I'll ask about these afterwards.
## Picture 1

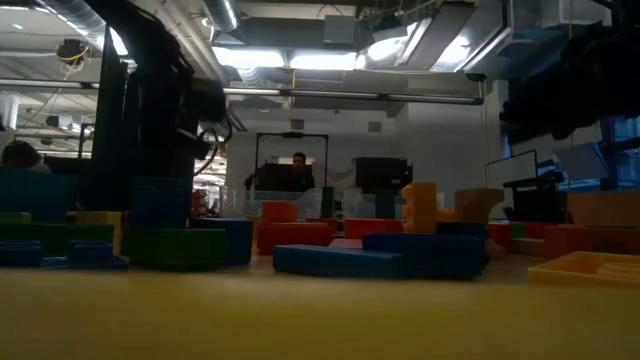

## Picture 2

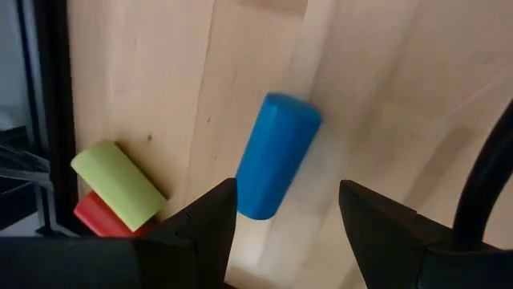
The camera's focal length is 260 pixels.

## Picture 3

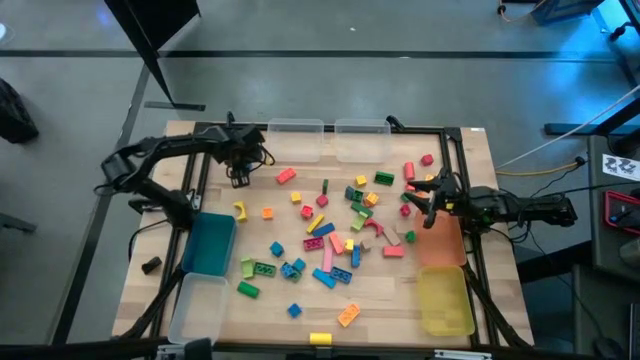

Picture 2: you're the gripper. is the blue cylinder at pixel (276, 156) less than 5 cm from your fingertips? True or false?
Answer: True.
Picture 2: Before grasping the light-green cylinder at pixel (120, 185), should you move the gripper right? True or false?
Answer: False.
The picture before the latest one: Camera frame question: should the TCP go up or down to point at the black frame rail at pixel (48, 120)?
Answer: up
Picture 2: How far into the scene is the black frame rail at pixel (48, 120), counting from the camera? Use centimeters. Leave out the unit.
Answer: 17.7
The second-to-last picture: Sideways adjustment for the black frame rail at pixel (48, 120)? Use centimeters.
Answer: 15.6 to the left
